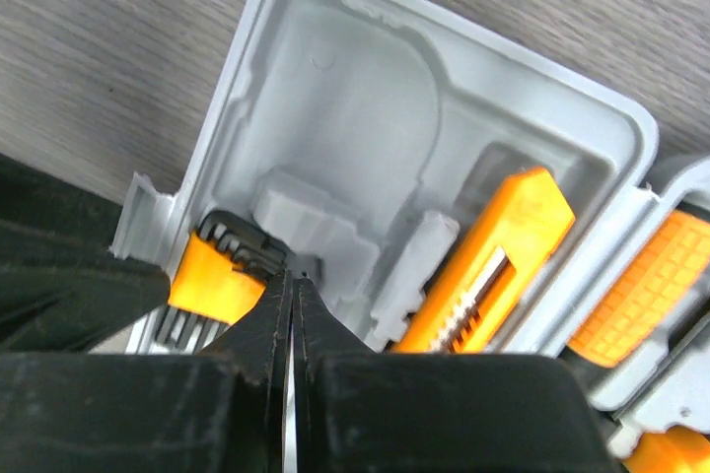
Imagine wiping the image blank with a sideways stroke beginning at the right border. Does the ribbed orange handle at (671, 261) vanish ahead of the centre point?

Yes

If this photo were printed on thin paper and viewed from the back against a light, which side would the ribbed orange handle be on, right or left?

Left

